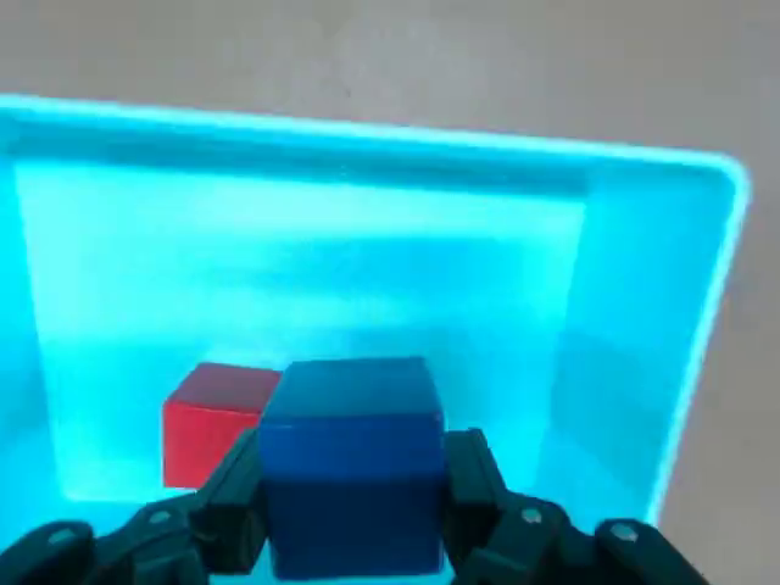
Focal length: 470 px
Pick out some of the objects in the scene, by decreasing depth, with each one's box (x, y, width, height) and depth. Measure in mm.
1. light blue plastic bin: [0, 98, 748, 448]; 270 mm
2. red cube: [163, 363, 117, 126]; 230 mm

